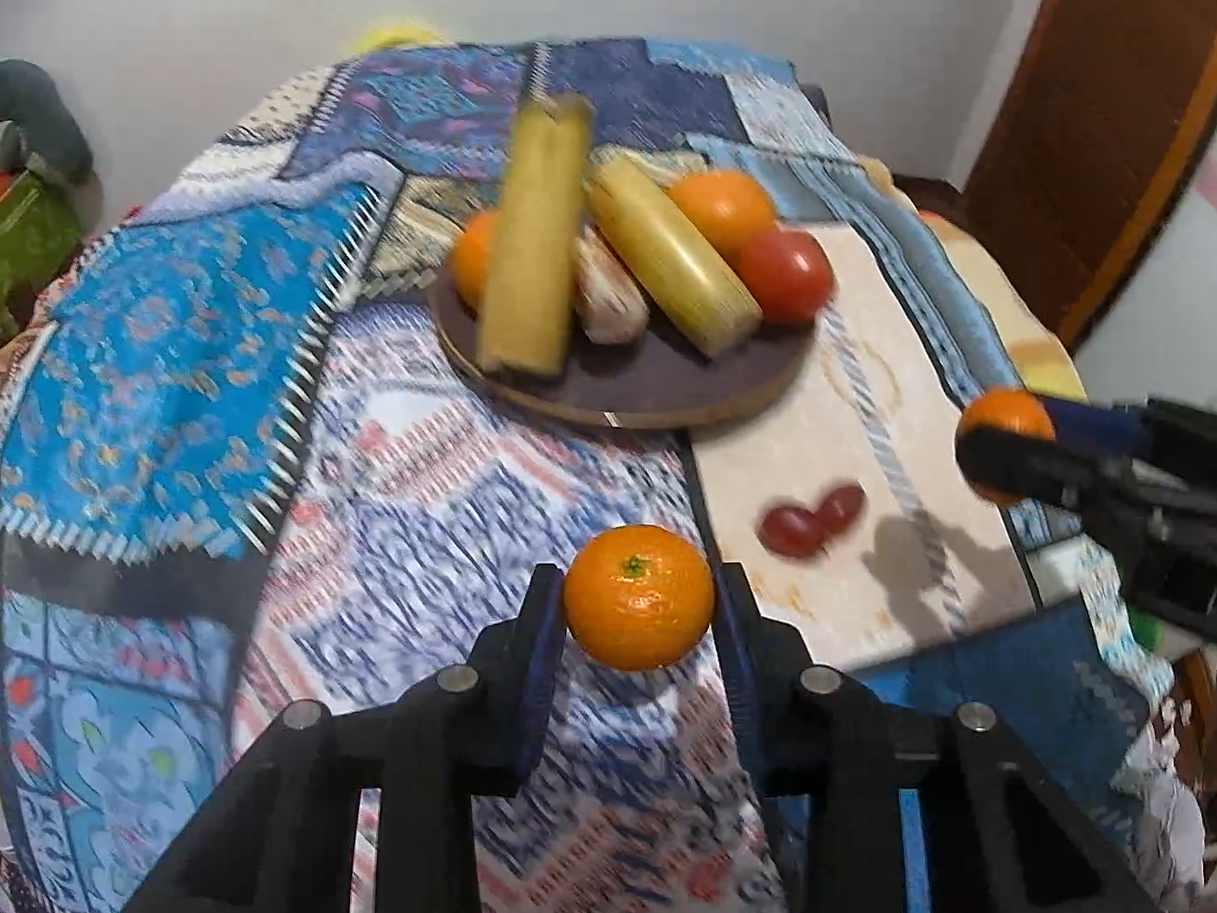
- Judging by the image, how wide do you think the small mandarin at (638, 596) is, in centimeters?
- 3.3 centimeters
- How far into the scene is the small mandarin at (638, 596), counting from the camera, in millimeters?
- 105 millimeters
